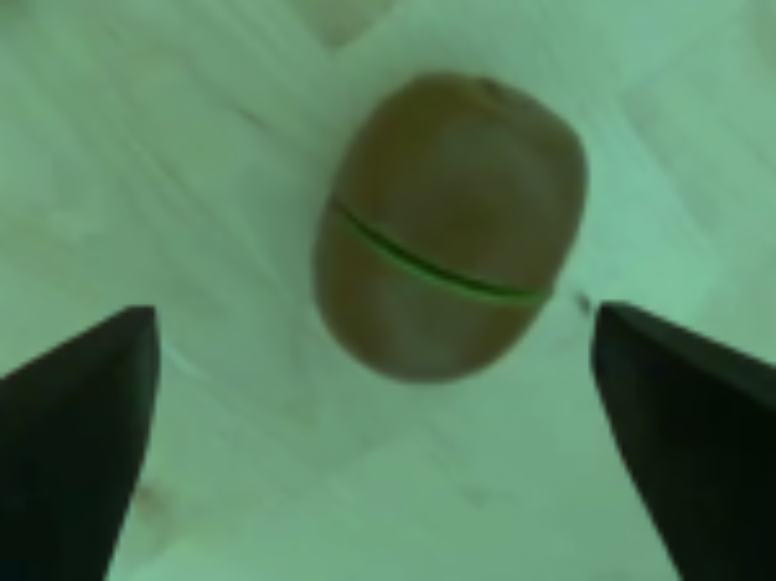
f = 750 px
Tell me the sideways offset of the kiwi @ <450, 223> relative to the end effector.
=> right 0.019 m
